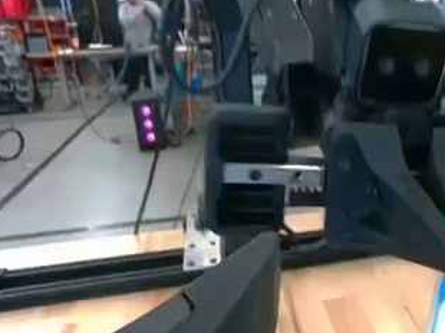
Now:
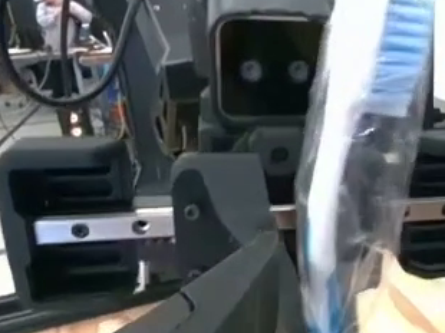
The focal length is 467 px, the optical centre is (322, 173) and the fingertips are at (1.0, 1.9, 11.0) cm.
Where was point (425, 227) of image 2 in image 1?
out of view
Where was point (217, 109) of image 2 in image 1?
[356, 94]
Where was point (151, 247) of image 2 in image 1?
[294, 197]
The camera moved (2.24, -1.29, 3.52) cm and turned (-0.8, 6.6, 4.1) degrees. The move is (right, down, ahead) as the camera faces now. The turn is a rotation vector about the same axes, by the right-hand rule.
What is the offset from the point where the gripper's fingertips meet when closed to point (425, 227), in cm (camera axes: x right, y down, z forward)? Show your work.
In image 1: out of view, so can't triangulate
Depth by eye: about 19.6 cm
Right of the camera = (x - centre x) * depth / focal length = (425 - 322) * 19.6 / 467 = 4.3 cm
Down from the camera = (y - centre y) * depth / focal length = (227 - 173) * 19.6 / 467 = 2.3 cm
Offset = (right, down, depth) - fingertips = (4.3, 2.3, 19.6) - (1.0, 1.9, 11.0) = (3.3, 0.4, 8.6) cm
If I closed now, would that point be between the fingertips? no
